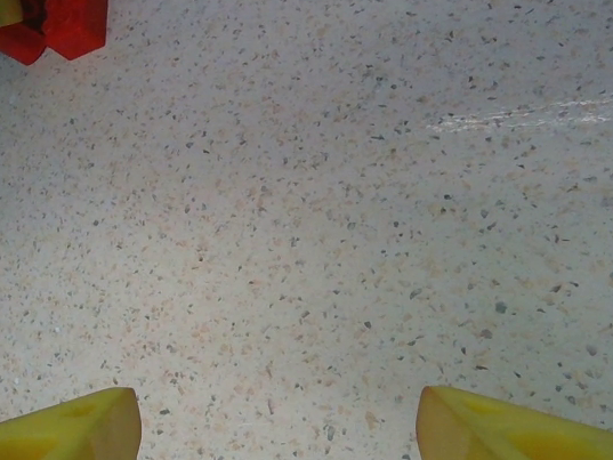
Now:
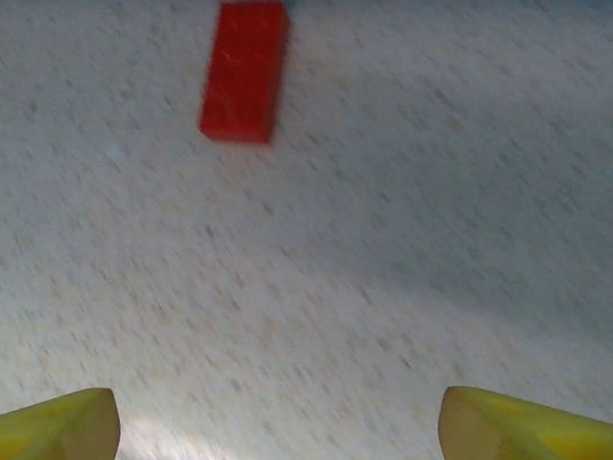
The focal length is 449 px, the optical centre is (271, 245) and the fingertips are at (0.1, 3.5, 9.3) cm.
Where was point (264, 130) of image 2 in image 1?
[99, 28]
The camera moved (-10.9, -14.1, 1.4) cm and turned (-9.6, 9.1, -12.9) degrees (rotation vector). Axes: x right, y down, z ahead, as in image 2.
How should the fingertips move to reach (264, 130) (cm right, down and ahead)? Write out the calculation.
Match in image 1: (99, 28)
Lens distortion: small
With the camera's turn undone = (99, 28) rotated by (9.6, -9.1, 12.9) degrees = (60, -145)
Disparity in y = -145 - 130 = -275 px
Pixels from centre = -145 - 245 = -390 px
Depth = (focal length × move down - pixels from centre × move ahead) / disparity = (449 × (-14.1) - (-390) × 1.4) / (-275) = (-6330.9 - (-546)) / (-275) = -5784.9 / (-275) = 21.0 cm
Right of the camera = (x - centre x) × depth / focal length = (264 - 271) × 21.0 / 449 = -0.3 cm
Down from the camera = (y - centre y) × depth / focal length = (130 - 245) × 21.0 / 449 = -5.4 cm
Offset = (right, down, depth) - fingertips = (-0.3, -5.4, 21.0) - (0.1, 3.5, 9.3) = (-0.4, -8.9, 11.7) cm
If I closed now, would that point be between the fingertips? no
